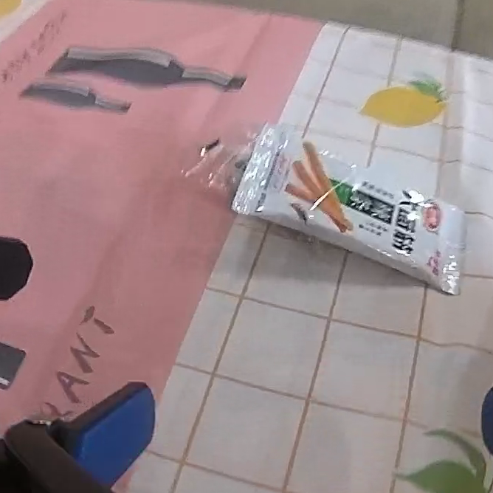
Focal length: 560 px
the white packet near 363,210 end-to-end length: 0.137 meters
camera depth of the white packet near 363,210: 0.304 meters
